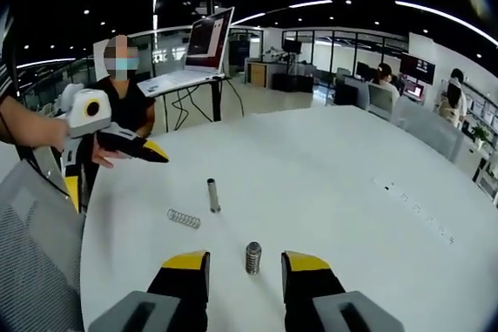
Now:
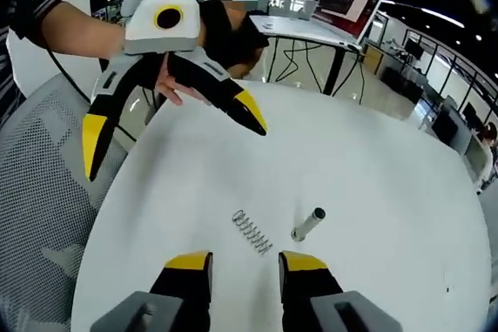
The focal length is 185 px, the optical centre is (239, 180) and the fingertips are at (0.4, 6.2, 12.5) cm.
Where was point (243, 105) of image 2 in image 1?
[149, 149]
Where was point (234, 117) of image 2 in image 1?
[147, 159]
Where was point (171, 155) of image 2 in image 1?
[120, 206]
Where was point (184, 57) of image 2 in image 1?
[106, 131]
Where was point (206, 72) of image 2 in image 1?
[122, 137]
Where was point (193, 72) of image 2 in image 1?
[115, 140]
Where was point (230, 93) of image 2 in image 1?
[140, 145]
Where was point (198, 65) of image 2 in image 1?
[116, 134]
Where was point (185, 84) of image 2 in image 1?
[111, 150]
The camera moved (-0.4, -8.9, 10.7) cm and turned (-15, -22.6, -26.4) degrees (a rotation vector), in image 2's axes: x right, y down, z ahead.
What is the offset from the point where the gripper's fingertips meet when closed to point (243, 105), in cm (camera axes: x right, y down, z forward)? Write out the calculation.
Match in image 1: (149, 149)
Lens distortion: too large to triangulate
Depth ≈ 16.2 cm
Right of the camera ≈ 0.4 cm
Down from the camera ≈ -7.0 cm
From the fingertips = (right, down, depth) - fingertips = (0.4, -7.0, 16.2) - (0.4, 6.2, 12.5) = (0.0, -13.2, 3.7) cm
Between the fingers? no
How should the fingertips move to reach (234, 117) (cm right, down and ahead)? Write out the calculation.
Match in image 1: (147, 159)
Lens distortion: too large to triangulate
Depth ≈ 17.0 cm
Right of the camera ≈ -0.4 cm
Down from the camera ≈ -6.1 cm
From the fingertips = (right, down, depth) - fingertips = (-0.4, -6.1, 17.0) - (0.4, 6.2, 12.5) = (-0.8, -12.3, 4.5) cm
Between the fingers? no
